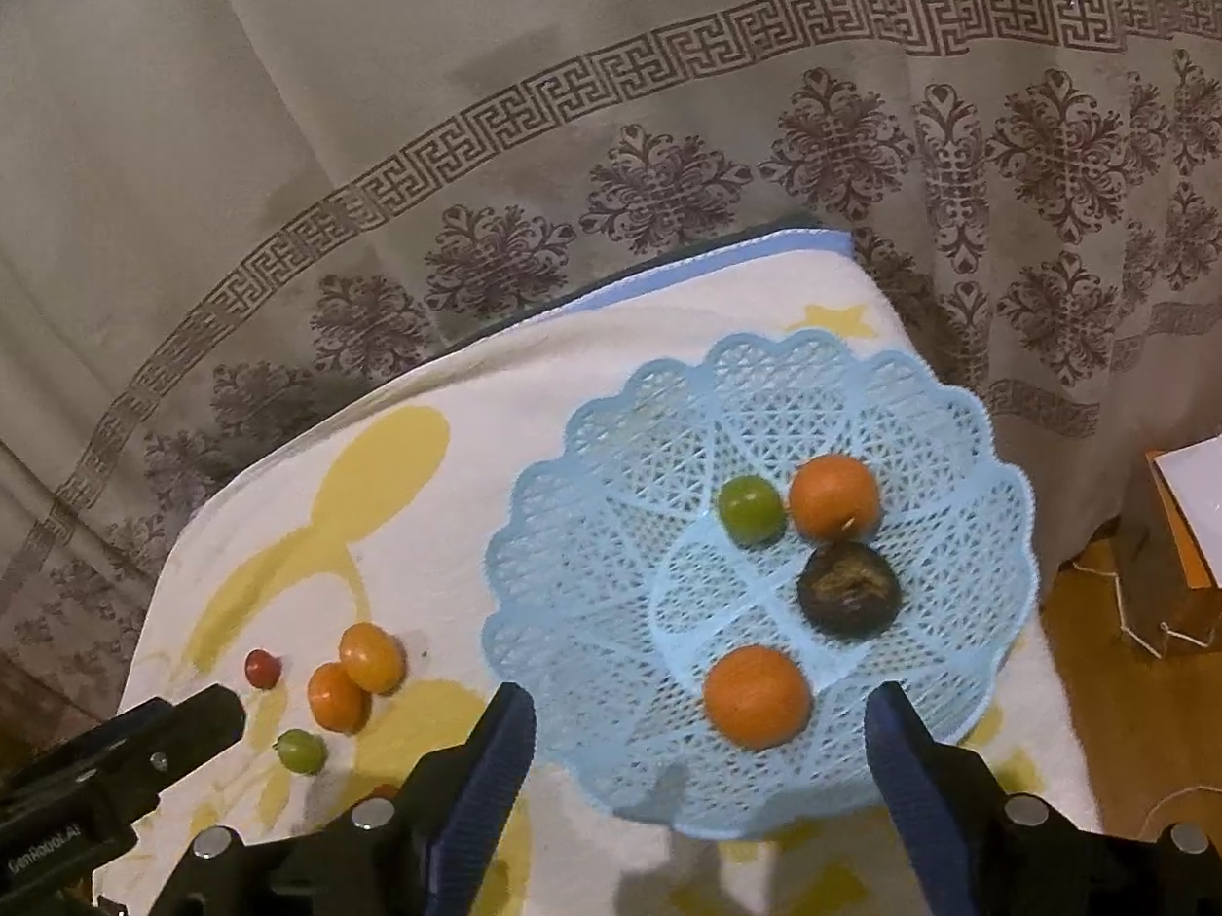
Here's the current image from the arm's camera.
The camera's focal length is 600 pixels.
Horizontal move in the image needed to bring the dark fruit near (849,591) to the light blue lattice basket near (622,586): left.
The green tomato near (752,512) is the target; the vertical direction the orange near (758,696) needs to travel in the image is up.
The translation of the light blue lattice basket near (622,586) that puts it where the orange near (758,696) is, in camera coordinates, is 5.5 centimetres to the right, 3.3 centimetres down and 7.4 centimetres back.
Seen from the camera, the offset of the green tomato near (752,512) from the dark fruit near (849,591) is 3.4 centimetres to the left, 3.1 centimetres up and 3.3 centimetres forward.
